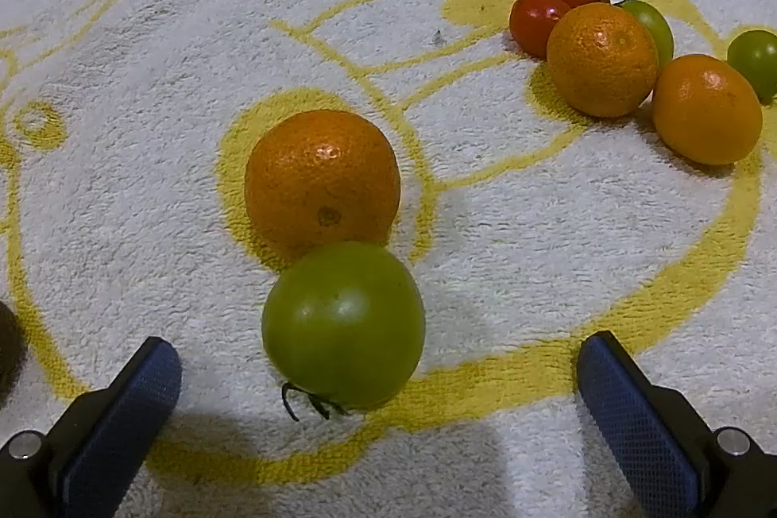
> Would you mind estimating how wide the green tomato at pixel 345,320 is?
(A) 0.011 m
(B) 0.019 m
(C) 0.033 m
C
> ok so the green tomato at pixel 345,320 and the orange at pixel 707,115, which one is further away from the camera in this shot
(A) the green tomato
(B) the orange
B
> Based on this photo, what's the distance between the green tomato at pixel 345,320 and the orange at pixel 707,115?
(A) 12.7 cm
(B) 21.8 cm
A
